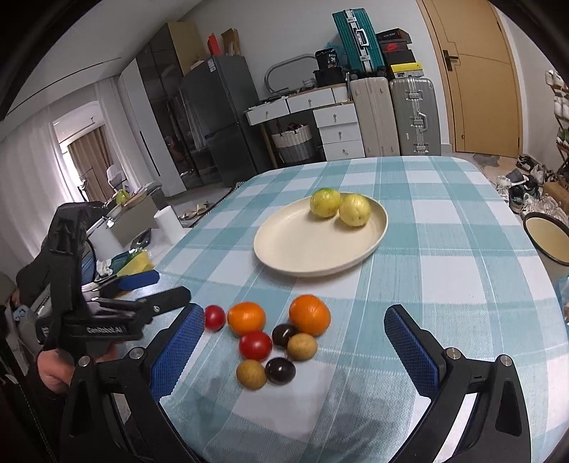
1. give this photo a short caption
fruit and a plate on a checked tablecloth
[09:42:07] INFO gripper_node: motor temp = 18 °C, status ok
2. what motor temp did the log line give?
18 °C
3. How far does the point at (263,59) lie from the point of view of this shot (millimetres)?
1761
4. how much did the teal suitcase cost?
i can't tell what it cost from the photo.
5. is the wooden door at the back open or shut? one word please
shut
